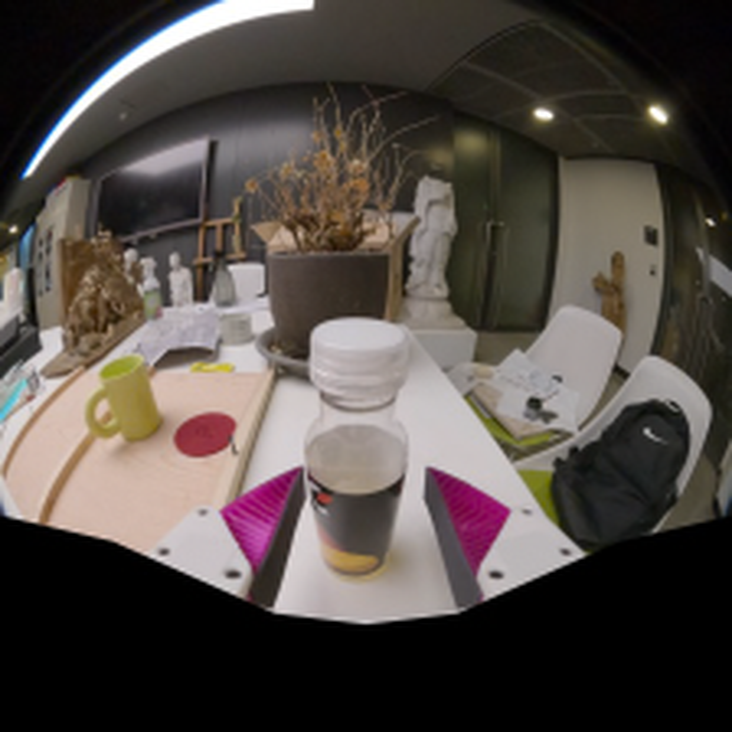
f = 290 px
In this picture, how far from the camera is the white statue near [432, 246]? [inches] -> 81.4 in.
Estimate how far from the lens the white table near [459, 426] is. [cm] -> 36.8 cm.
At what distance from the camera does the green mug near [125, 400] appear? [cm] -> 25.6 cm.
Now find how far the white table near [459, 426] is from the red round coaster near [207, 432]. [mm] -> 332 mm.
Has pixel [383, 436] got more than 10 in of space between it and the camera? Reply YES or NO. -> NO.
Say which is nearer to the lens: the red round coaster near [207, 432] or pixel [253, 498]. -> Pixel [253, 498].
